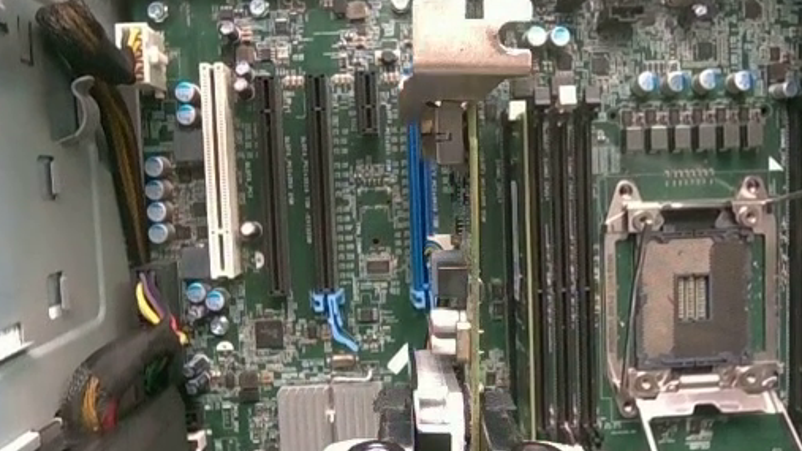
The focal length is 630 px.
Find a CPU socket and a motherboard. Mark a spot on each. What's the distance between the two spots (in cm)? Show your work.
CPU socket: at (688, 265), depth ≈ 26.7 cm
Motherboard: at (650, 271), depth ≈ 26.6 cm
Offset across the image ≈ 1.7 cm
Depth offset = 26.7 - 26.6 = 0.1 cm
Straight-line distance = √(offset across the image² + depth offset²) = √(1.7² + 0.1²) = 1.7 cm
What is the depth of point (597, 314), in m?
0.27
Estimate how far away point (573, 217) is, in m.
0.26
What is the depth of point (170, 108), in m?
0.26
